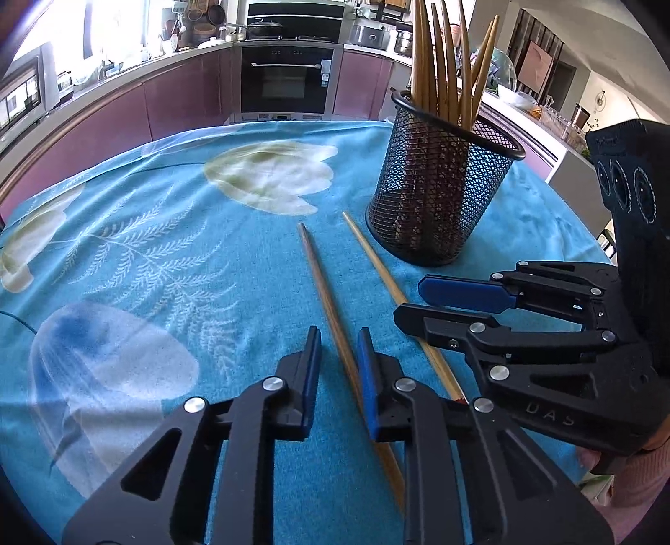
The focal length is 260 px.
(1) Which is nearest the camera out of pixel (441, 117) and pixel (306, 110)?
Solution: pixel (441, 117)
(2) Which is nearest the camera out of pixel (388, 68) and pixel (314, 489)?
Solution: pixel (314, 489)
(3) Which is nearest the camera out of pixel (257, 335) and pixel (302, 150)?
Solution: pixel (257, 335)
